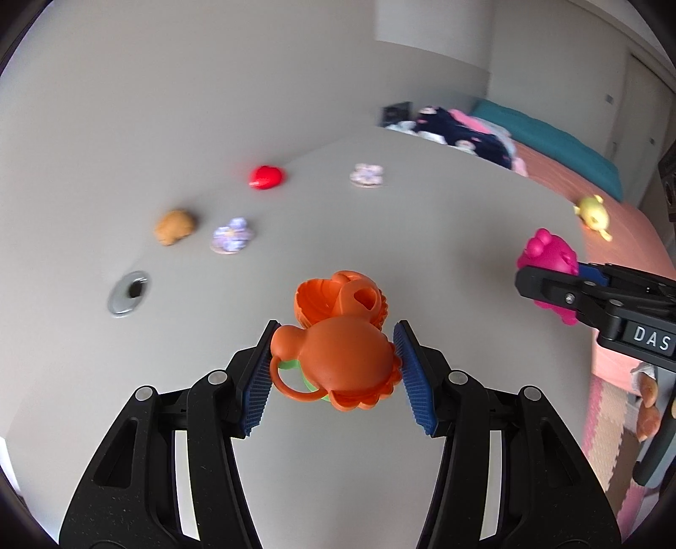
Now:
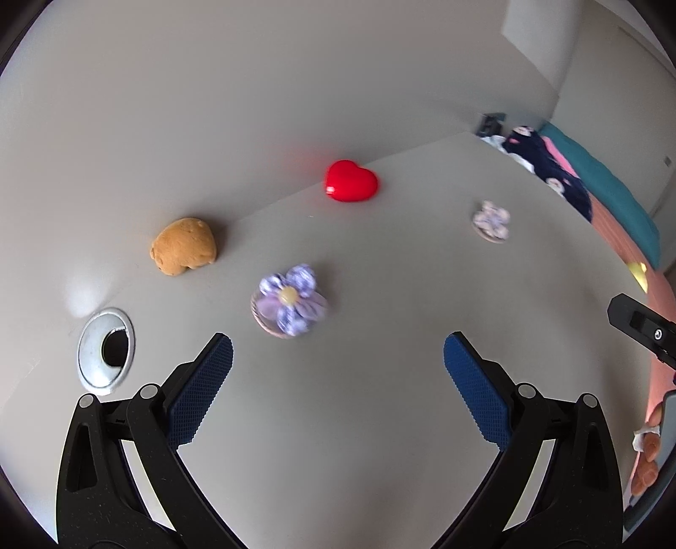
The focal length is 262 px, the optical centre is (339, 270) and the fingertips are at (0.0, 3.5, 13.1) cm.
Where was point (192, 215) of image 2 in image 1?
[178, 209]
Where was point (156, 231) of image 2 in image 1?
[158, 220]
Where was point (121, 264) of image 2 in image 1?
[139, 241]
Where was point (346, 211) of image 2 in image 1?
[263, 195]
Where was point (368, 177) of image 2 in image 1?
[274, 171]
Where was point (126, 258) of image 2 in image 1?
[142, 238]
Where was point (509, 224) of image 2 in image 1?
[384, 174]
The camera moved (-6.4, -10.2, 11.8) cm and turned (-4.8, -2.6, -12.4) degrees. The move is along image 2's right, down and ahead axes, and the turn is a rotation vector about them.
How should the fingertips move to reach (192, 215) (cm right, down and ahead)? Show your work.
Match in image 1: (178, 209)
Lens distortion: too large to triangulate
Depth ≈ 16.2 cm
Right of the camera ≈ -10.4 cm
Down from the camera ≈ -3.9 cm
Offset = (right, down, depth) - fingertips = (-10.4, -3.9, 16.2) - (0.0, 3.5, 13.1) = (-10.4, -7.4, 3.1) cm
Between the fingers? no
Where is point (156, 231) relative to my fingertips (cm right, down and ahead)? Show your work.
Match in image 1: (158, 220)
Lens distortion: too large to triangulate
Depth ≈ 14.6 cm
Right of the camera ≈ -12.5 cm
Down from the camera ≈ -2.6 cm
Offset = (right, down, depth) - fingertips = (-12.5, -2.6, 14.6) - (0.0, 3.5, 13.1) = (-12.5, -6.1, 1.5) cm
Between the fingers? no
